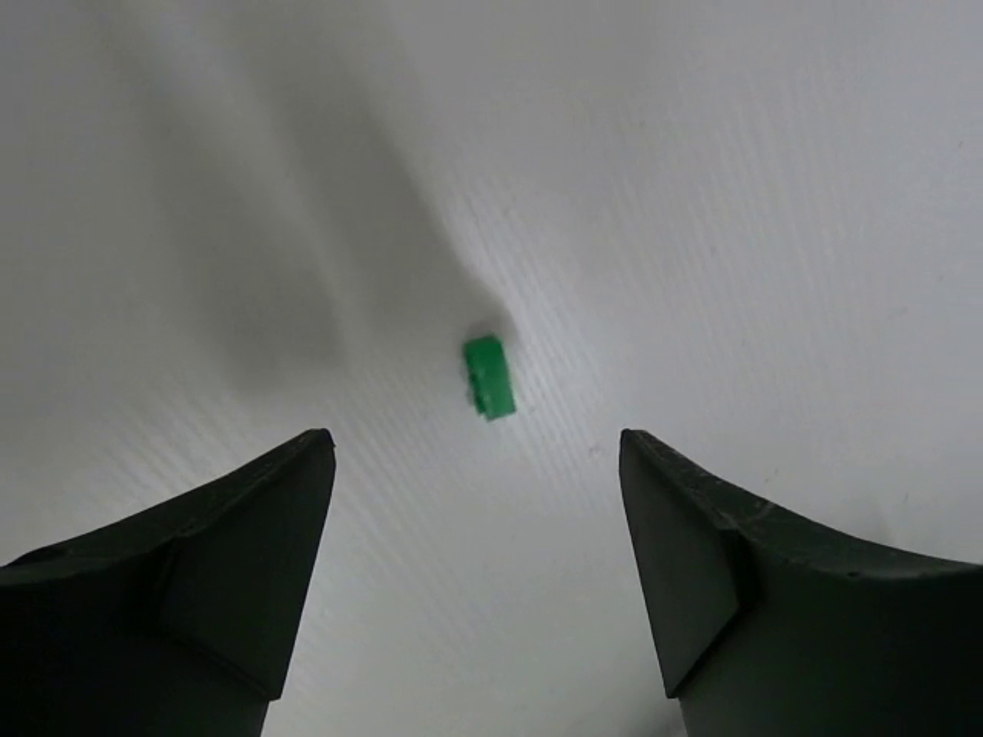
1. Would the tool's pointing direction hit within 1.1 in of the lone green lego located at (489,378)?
Yep.
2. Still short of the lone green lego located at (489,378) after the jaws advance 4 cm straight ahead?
Nope.
